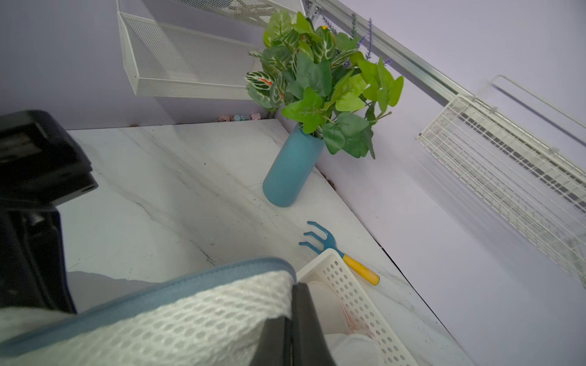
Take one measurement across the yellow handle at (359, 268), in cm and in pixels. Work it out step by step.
True size ≈ 10.1 cm
Endpoints: (343, 257), (378, 282)
Size in pixels = √((378 − 343)² + (282 − 257)²) = 43 px
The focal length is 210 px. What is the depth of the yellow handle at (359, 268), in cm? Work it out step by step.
Depth = focal length × true size / size in pixels = 210 × 10.1 / 43 = 49.3 cm
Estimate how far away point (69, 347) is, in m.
0.070
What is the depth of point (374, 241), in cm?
61.1
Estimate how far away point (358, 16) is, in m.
0.529
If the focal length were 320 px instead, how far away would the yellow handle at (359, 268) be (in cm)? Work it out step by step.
Depth = focal length × true size / size in pixels = 320 × 10.1 / 43 = 75.2 cm
